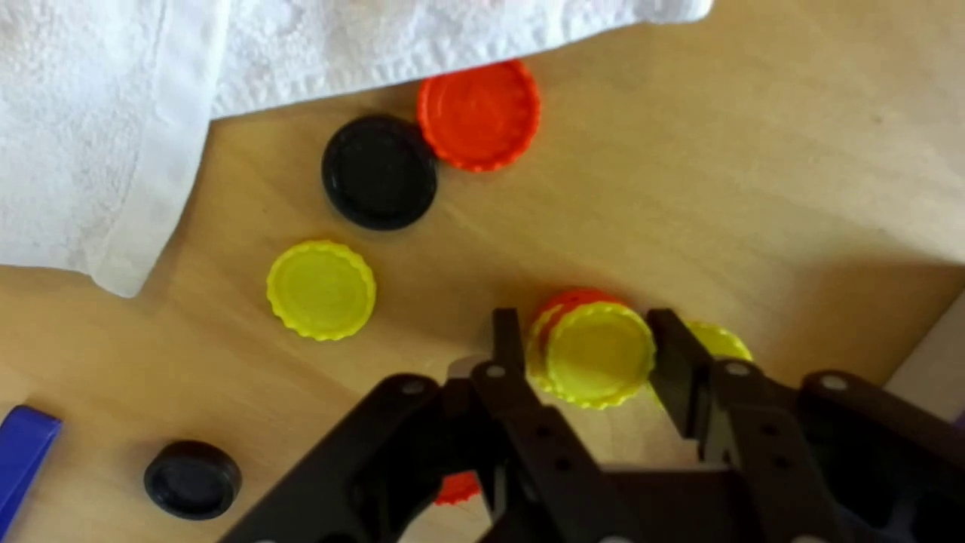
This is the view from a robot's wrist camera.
Input: How far back from the lens is the stacked discs at (578, 296), in mm? Roughly is fine.
Output: Approximately 163 mm
Input: Estimate the black disc at (380, 171)'s real width, not how big it looks in the image. Give it in mm. Roughly is fine.
Output: Approximately 31 mm
Input: Let me check the distance from the red disc at (478, 115) to the black disc at (380, 171). Give it in mm. Roughly is fine.
Output: Approximately 31 mm
Input: Please determine how far apart the white towel at (114, 136) and the yellow disc at (601, 355) are. Give it in mm. Roughly is fine.
Output: Approximately 141 mm
